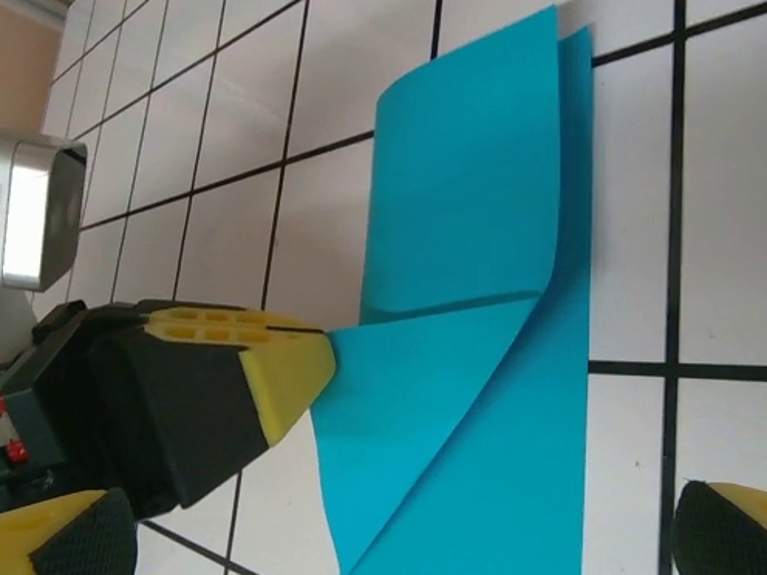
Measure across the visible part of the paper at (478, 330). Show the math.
True size ≈ 8.0 cm
Endpoints: (360, 327), (587, 334)
Apparent size = sqrt((587 - 360)^2 + (334 - 327)^2) = 227 px
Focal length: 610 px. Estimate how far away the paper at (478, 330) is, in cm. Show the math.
Distance from the camera = focal length * true size / apparent size = 610 * 8.0 / 227 = 21.5 cm
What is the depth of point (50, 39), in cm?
75.7
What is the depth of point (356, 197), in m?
0.272
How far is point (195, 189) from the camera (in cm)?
38.7
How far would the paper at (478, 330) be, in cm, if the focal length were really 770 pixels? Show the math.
Distance from the camera = focal length * true size / apparent size = 770 * 8.0 / 227 = 27.1 cm
